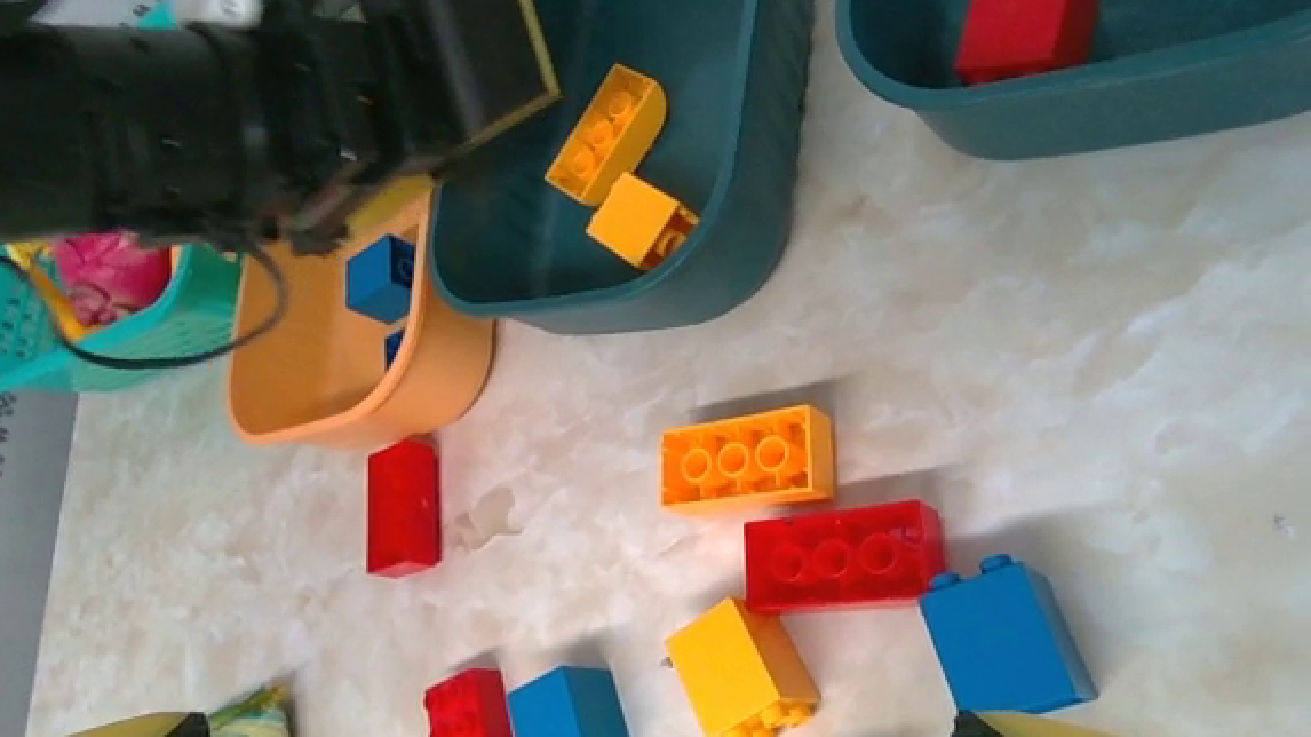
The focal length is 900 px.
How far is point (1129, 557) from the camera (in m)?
0.27
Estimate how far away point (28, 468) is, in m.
0.82
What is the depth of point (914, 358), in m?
0.33
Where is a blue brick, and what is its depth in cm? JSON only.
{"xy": [998, 630], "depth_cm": 25.4}
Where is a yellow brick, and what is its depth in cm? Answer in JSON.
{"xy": [749, 683], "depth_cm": 29.8}
